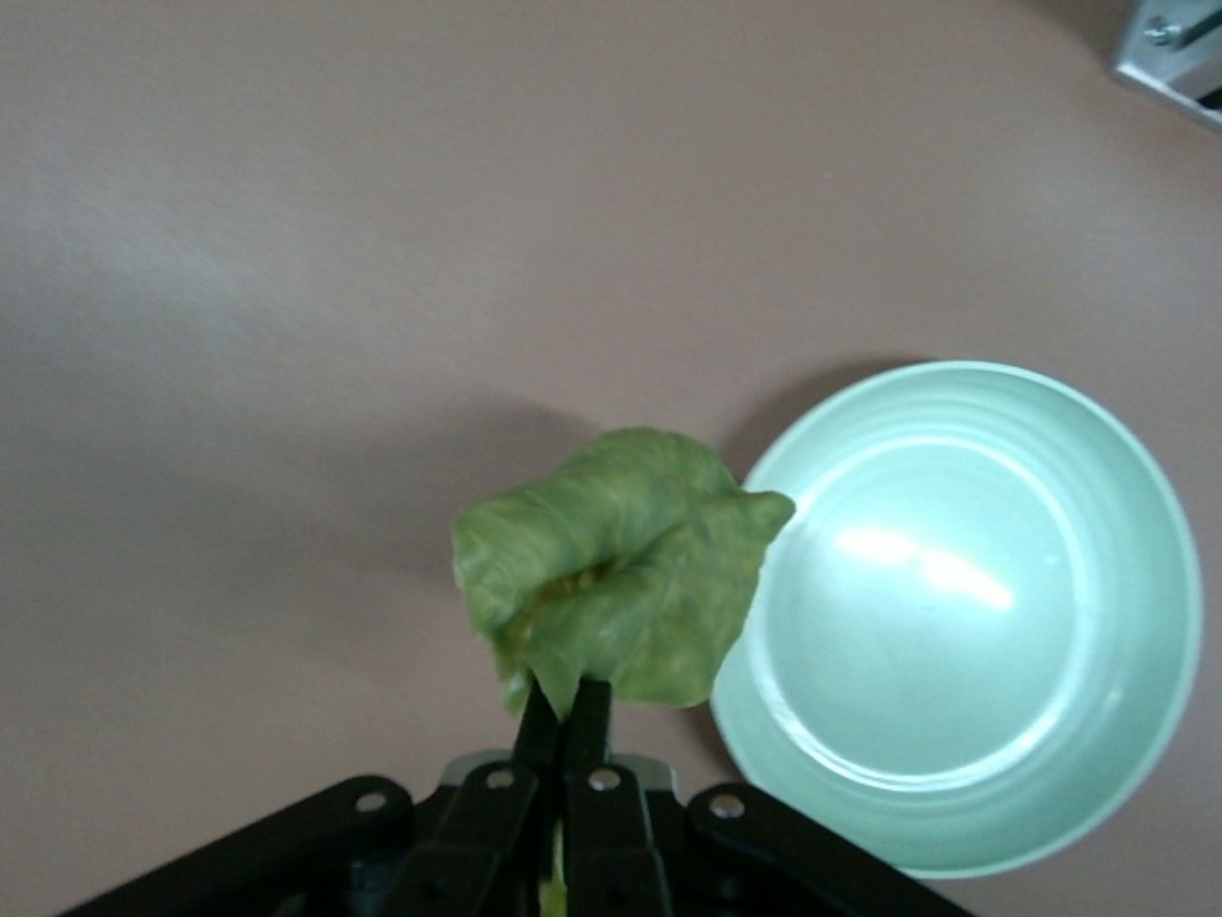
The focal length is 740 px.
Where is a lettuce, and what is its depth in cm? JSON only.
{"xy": [611, 572], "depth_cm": 18.0}
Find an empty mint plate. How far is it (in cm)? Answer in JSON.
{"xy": [1070, 765], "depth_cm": 30.0}
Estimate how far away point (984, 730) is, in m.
0.299
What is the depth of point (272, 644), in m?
0.269
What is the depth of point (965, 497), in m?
0.296
